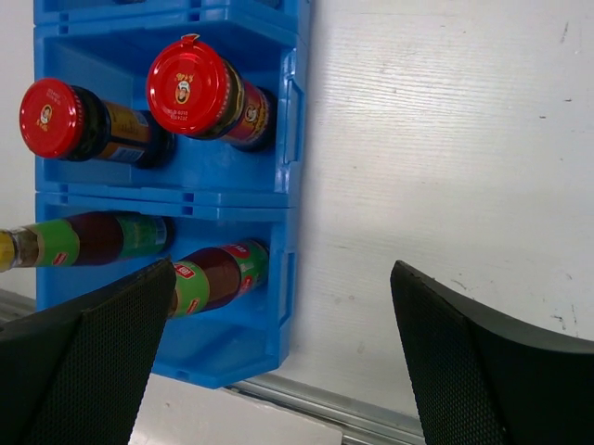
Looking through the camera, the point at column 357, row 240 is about 0.366 meters away.
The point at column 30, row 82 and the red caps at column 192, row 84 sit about 0.385 meters from each other.
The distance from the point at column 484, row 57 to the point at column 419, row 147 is 0.093 meters.
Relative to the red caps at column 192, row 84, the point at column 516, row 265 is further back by 0.069 meters.
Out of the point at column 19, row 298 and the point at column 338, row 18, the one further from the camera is the point at column 19, row 298.
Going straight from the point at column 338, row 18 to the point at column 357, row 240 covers 0.221 meters.
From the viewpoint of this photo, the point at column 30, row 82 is 0.487 meters away.
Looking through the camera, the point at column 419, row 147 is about 0.341 meters away.
